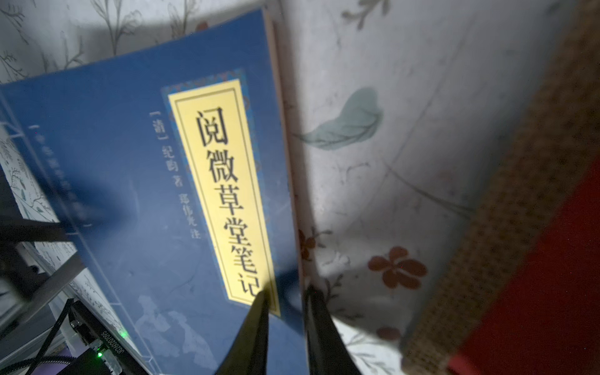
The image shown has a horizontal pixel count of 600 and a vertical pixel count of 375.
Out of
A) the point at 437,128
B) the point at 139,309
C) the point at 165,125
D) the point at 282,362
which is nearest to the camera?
the point at 437,128

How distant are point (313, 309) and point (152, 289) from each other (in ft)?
0.34

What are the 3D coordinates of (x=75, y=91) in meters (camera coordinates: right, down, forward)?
(-0.091, -0.037, 0.089)

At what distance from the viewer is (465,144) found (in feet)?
0.18

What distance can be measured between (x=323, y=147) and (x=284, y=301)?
2.41 inches

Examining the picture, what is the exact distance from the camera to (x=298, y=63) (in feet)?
0.21

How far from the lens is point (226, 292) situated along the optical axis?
4.04 inches

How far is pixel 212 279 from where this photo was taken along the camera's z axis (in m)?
0.10

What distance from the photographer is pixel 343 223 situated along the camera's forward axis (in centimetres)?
7.6

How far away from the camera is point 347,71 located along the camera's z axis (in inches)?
2.37

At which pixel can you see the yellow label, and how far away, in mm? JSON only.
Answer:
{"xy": [221, 195], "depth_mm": 84}

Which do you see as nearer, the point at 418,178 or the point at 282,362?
the point at 418,178

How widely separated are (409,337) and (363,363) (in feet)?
0.09

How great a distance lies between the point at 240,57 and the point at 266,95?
0.041ft

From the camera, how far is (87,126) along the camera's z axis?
0.09 metres

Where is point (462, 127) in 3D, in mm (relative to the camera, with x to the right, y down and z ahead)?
(43, -13, 53)

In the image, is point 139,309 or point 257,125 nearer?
point 257,125

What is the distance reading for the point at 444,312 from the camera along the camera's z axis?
68mm
